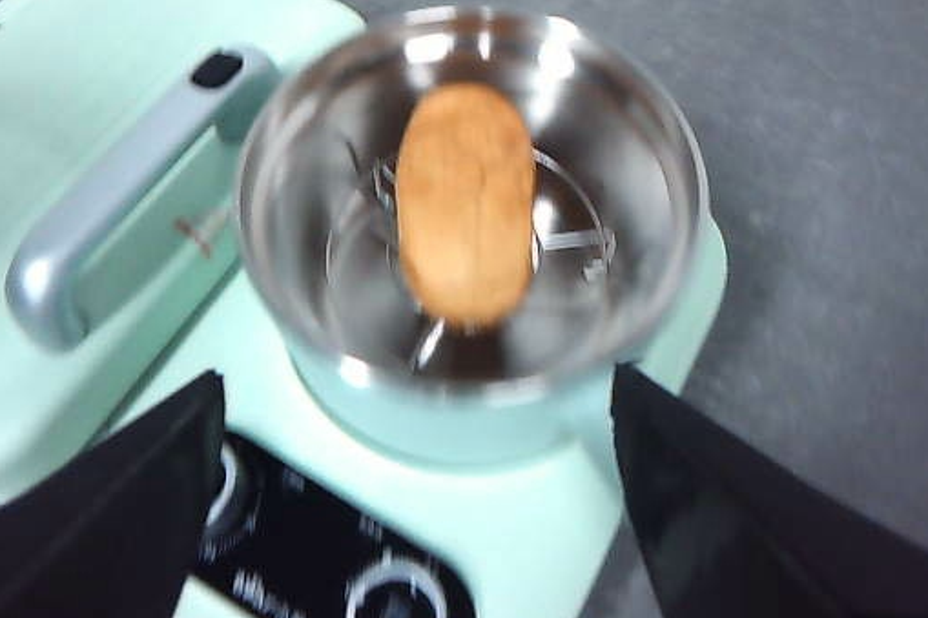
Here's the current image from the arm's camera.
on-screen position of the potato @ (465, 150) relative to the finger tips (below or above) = above
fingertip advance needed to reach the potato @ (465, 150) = 16.9 cm
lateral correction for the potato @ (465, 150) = 1.8 cm to the right
